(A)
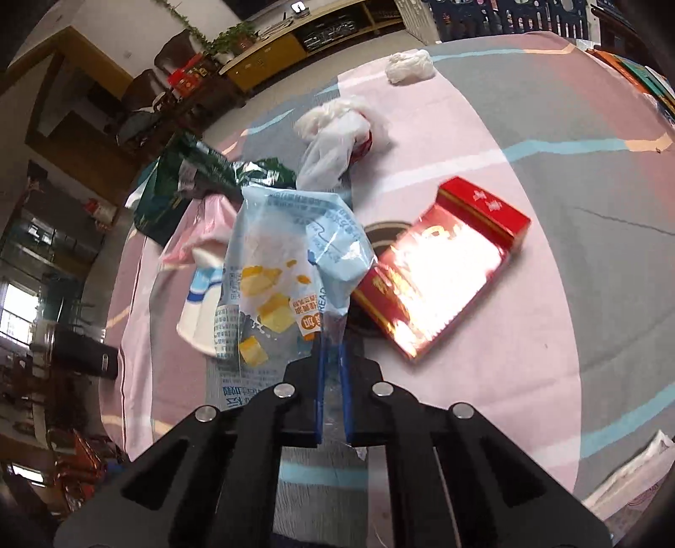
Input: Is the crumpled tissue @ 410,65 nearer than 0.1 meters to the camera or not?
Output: no
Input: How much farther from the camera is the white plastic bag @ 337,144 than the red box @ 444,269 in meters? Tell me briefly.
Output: 0.030 meters, approximately.
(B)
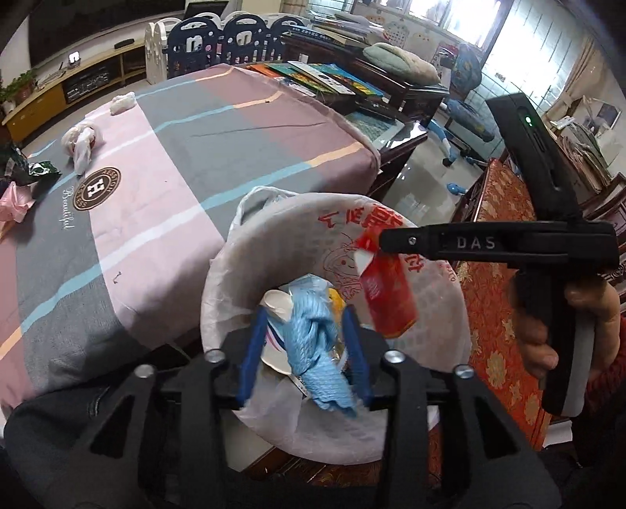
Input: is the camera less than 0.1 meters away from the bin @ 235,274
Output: no
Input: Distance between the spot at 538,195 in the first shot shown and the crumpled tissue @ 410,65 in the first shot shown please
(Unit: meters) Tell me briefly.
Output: Straight line: 0.204 meters.
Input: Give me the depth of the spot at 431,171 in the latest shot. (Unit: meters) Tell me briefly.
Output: Close to 1.301 meters.
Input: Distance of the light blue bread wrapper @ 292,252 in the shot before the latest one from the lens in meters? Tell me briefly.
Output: About 0.109 meters from the camera.
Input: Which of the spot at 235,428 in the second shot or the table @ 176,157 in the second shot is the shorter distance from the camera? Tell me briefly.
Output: The table @ 176,157 in the second shot is in front.
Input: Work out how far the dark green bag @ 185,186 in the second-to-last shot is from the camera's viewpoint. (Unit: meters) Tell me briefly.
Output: 0.182 meters, roughly.
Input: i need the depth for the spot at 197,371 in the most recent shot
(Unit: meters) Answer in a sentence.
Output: The camera is 0.069 meters from the spot at 197,371 in the most recent shot.
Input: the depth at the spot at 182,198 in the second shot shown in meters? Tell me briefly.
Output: Estimated at 0.240 meters.
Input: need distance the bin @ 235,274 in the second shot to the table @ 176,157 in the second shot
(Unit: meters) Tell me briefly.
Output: It's about 0.193 meters.
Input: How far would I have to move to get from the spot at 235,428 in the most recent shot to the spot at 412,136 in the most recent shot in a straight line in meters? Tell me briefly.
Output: It comes to 0.813 meters.
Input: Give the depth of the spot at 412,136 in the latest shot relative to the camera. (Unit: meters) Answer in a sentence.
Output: The camera is 0.472 meters from the spot at 412,136 in the latest shot.
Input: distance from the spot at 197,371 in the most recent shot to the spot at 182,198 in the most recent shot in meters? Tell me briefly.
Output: Around 0.222 meters.
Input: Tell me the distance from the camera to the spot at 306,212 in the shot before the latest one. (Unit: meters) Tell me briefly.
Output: It's 0.108 meters away.
